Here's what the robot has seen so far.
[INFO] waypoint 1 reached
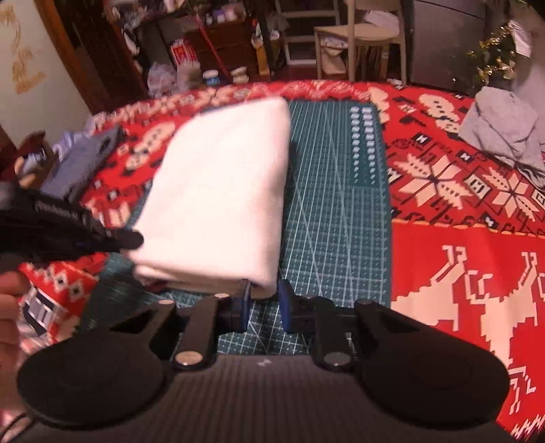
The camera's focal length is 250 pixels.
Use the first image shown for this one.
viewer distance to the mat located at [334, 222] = 0.238 m
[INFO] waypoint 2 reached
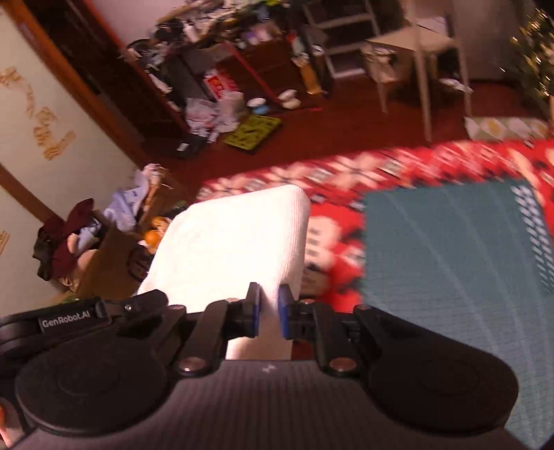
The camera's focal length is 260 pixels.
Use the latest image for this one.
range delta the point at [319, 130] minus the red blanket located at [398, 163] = 1.012 m
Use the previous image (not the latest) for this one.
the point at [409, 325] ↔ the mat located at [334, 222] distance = 0.174 m
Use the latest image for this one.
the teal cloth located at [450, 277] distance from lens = 0.256 m
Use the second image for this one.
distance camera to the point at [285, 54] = 1.463 m
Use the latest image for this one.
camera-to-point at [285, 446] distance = 0.033 m
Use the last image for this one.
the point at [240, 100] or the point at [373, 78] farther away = the point at [240, 100]
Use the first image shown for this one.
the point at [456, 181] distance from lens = 0.229 m
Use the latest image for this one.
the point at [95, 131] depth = 1.366 m
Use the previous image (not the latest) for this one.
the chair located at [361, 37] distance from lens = 0.841 m
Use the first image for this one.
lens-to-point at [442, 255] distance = 0.191 m
